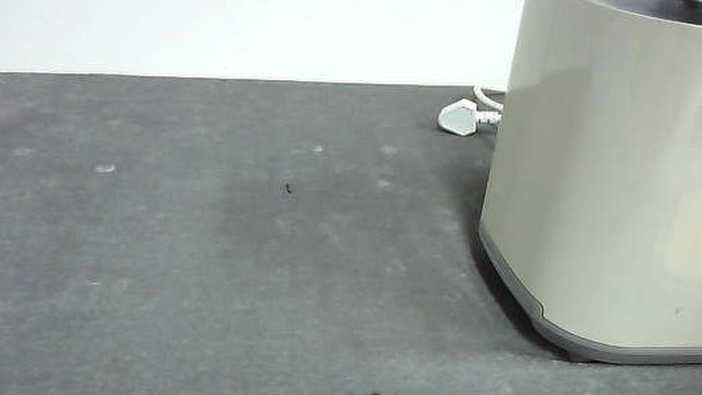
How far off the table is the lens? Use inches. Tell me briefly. The camera is 8.4 in above the table.
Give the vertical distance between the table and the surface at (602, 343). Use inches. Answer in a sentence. Measured up from the table, the surface at (602, 343) is at 0.9 in.
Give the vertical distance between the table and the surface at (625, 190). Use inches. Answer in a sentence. Measured up from the table, the surface at (625, 190) is at 4.1 in.
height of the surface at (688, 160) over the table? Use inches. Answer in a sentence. Relative to the table, the height of the surface at (688, 160) is 4.8 in.
